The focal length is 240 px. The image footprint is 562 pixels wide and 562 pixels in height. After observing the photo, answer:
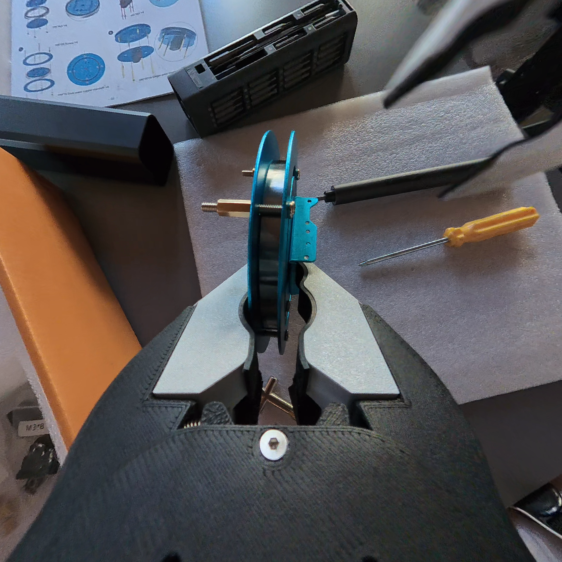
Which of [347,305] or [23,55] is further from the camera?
[23,55]

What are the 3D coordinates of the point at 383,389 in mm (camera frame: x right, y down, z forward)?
(28, 30, 65)

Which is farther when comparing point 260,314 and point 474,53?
point 474,53

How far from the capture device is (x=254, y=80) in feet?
0.672

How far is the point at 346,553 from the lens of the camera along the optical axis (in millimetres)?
38

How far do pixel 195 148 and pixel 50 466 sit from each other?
0.908 feet

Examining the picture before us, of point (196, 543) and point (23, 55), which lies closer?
point (196, 543)

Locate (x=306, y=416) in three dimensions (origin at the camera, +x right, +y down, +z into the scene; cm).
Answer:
(1.9, 10.3, 17.8)

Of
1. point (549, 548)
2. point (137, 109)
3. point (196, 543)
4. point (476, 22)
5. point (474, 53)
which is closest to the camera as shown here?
point (196, 543)

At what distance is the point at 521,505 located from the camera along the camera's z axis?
0.168 meters

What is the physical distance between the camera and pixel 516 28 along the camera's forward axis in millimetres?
111

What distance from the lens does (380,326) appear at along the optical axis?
0.085 metres

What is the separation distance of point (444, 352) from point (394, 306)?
0.165ft

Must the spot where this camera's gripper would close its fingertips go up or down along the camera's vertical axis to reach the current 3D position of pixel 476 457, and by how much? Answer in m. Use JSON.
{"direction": "down", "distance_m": 0.053}

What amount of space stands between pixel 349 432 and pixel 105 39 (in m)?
0.406

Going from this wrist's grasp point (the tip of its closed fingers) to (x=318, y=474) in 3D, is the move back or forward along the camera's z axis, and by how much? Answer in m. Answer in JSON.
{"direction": "back", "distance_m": 0.107}

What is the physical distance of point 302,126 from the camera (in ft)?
0.740

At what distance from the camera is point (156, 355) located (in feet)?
0.245

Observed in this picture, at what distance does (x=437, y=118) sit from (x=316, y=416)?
11.24 inches

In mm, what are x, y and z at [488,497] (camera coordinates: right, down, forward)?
(40, 42, 46)

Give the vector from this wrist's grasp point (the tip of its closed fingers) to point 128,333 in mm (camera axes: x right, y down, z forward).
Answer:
(-120, 55, 32)

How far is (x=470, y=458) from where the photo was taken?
5.1 cm

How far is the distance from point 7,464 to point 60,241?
16.4 cm

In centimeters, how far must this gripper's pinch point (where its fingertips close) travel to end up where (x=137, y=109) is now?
23.1

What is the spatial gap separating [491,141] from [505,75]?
21.48 inches

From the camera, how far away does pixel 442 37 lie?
0.097 m

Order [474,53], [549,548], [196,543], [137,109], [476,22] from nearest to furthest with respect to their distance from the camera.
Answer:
[196,543] → [476,22] → [474,53] → [549,548] → [137,109]
